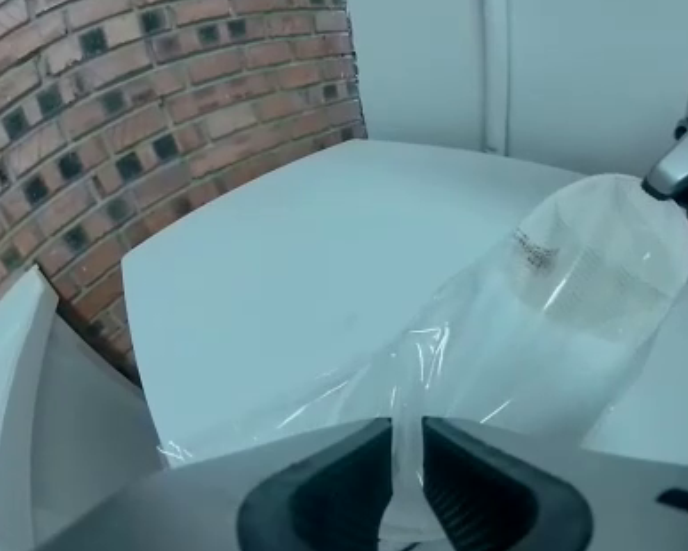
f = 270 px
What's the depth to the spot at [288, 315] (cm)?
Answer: 22.4 centimeters
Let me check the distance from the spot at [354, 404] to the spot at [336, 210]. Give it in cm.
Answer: 26.4 centimeters
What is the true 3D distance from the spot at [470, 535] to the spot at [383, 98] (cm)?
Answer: 80.0 centimeters
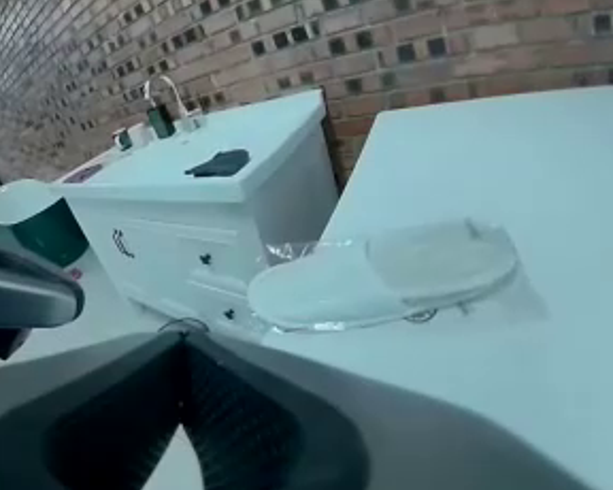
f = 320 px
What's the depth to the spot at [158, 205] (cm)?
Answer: 77.0 centimeters
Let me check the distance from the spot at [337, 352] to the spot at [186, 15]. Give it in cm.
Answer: 106.5 centimeters
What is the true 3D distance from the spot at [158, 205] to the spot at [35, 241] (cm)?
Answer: 176.6 centimeters
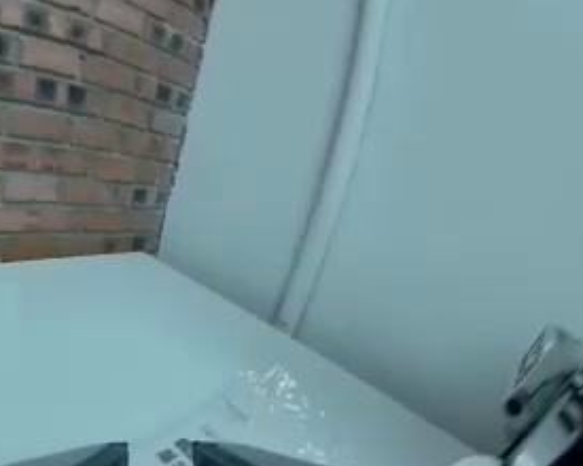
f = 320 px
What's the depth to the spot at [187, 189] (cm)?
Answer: 75.8 centimeters
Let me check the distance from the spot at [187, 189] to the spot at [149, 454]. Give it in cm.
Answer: 63.6 centimeters
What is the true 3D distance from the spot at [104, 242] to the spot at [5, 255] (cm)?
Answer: 23.4 centimeters
